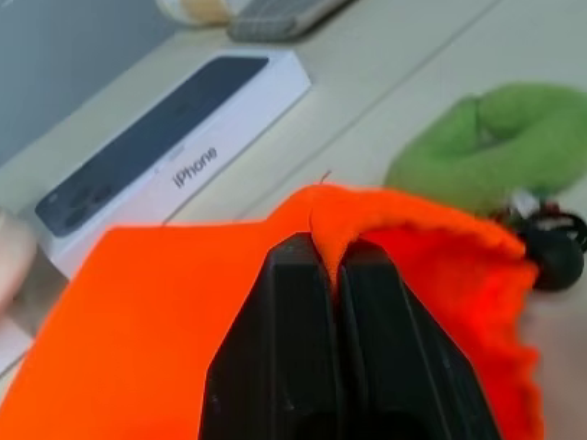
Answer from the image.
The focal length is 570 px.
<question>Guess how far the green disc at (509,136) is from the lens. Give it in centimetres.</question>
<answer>19.4cm</answer>
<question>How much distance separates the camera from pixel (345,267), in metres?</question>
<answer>0.077m</answer>
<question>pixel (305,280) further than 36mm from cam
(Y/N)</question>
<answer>Y</answer>
